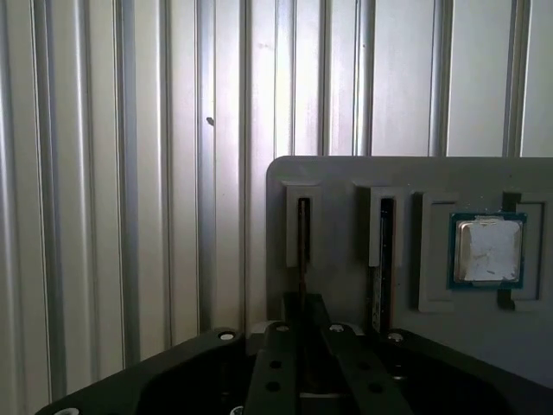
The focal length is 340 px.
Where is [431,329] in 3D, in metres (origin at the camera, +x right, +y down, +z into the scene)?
(0.079, 0.060, 0.173)

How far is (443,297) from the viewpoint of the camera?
0.165 metres

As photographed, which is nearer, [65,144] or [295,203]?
[295,203]

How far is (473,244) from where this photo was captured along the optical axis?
15.8 cm

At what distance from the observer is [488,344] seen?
0.175 metres

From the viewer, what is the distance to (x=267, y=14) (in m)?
0.168

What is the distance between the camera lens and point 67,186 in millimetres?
173

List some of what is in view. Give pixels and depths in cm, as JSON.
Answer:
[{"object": "processor chip", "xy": [488, 251], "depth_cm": 15.9}, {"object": "ram", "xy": [302, 238], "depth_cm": 15.5}, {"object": "gray holder", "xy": [346, 177], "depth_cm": 16.5}]

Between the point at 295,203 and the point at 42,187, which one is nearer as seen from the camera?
the point at 295,203

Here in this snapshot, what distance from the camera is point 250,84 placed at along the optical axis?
170 mm

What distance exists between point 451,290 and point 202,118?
0.149m

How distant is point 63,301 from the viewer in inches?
7.00

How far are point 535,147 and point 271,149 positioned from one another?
136 millimetres

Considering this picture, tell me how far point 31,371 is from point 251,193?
0.498ft

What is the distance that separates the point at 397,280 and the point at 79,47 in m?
0.196

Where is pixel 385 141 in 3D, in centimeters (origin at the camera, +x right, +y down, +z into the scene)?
(5.5, -3.6, 17.3)

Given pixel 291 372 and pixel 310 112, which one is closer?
pixel 291 372

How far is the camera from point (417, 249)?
16.4cm
